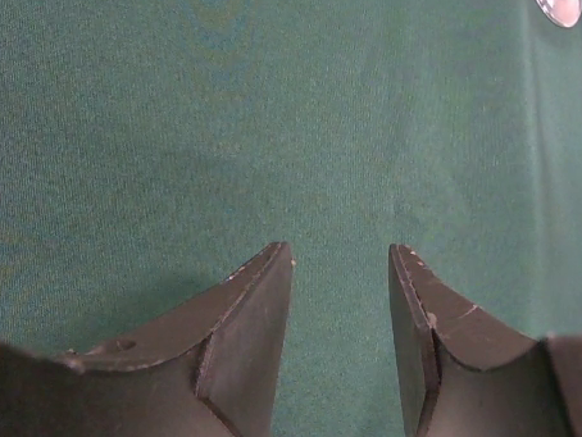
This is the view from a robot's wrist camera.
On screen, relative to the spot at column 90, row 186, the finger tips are lower.
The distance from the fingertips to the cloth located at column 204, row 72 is 8.7 centimeters.
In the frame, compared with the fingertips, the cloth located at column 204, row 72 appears higher.
